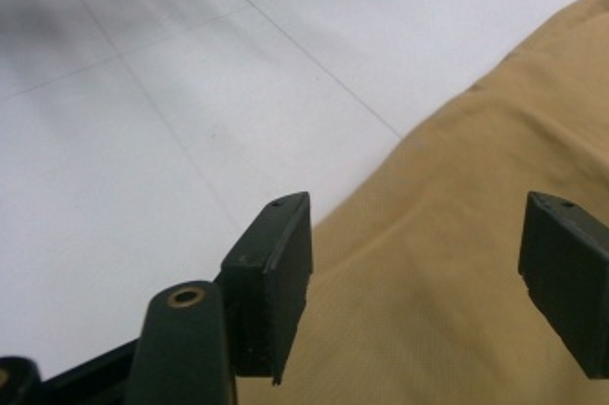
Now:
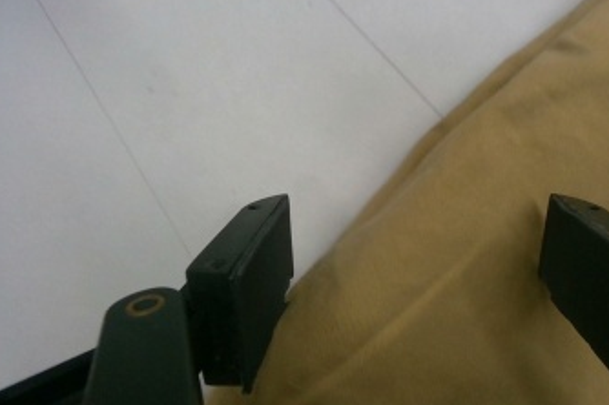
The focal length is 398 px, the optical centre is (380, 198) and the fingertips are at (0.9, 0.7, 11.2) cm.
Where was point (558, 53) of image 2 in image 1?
[473, 91]
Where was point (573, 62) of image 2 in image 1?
[481, 95]
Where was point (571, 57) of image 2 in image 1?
[480, 92]
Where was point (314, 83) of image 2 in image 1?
[320, 126]
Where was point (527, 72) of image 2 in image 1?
[454, 102]
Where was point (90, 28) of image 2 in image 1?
[174, 100]
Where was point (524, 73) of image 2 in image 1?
[452, 103]
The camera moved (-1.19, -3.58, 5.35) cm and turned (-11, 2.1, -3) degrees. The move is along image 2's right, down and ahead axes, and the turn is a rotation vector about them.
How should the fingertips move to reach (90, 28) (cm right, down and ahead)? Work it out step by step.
Same point in image 1: (174, 100)
Lens distortion: small
With the camera's turn undone = (174, 100) rotated by (11, -2.1, 3) degrees = (147, -2)
Parallax in x = 147 - 90 = 57 px
Pixels from centre = 147 - 380 = -233 px
Depth = (focal length × move right - pixels from centre × move ahead) / parallax = (398 × (-1.19) - (-233) × 5.35) / 57 = (-473.62 - (-1246.55)) / 57 = 772.93 / 57 = 13.6 cm
Right of the camera = (x - centre x) × depth / focal length = (90 - 380) × 13.6 / 398 = -9.9 cm
Down from the camera = (y - centre y) × depth / focal length = (28 - 198) × 13.6 / 398 = -5.8 cm
From the fingertips = (right, down, depth) - fingertips = (-9.9, -5.8, 13.6) - (0.9, 0.7, 11.2) = (-10.8, -6.5, 2.4) cm
If I closed now, would that point be between the fingertips? no
